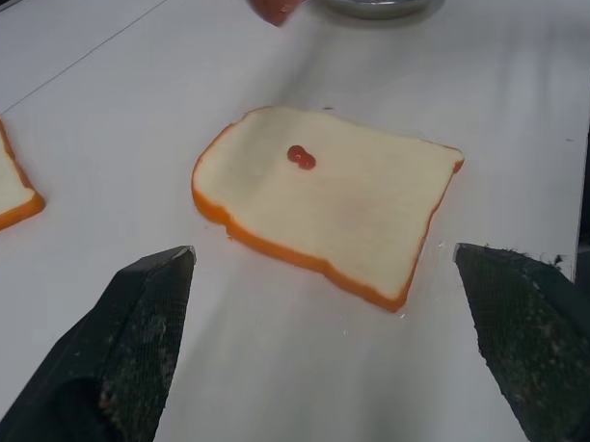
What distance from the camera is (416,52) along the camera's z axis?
311 mm

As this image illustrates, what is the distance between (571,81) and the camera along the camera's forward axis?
0.28 meters

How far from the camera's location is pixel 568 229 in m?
0.20

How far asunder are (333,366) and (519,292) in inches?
4.04

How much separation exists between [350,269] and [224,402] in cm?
8.0

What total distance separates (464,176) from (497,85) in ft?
0.34

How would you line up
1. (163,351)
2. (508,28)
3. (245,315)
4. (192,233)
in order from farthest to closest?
(508,28) > (192,233) > (245,315) > (163,351)

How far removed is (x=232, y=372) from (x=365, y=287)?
70 millimetres

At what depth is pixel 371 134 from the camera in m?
0.24

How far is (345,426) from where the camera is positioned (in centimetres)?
14.6

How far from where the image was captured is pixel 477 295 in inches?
3.58

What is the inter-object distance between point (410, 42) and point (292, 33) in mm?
103

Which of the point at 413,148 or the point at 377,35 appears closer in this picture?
the point at 413,148

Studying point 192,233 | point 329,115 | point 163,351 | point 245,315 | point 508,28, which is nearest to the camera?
point 163,351

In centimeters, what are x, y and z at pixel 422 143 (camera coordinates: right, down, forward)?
(7.8, -4.7, 23.1)

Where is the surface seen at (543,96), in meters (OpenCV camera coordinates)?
(0.177, -0.089, 0.269)

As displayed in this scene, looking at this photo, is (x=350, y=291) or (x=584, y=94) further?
(x=584, y=94)

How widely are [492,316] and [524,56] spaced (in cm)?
30.0

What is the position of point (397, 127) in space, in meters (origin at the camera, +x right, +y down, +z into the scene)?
(0.069, -0.063, 0.254)

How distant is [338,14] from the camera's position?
0.35 m

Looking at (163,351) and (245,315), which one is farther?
(245,315)

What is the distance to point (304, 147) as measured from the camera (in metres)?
0.23

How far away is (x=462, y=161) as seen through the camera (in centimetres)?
22.5
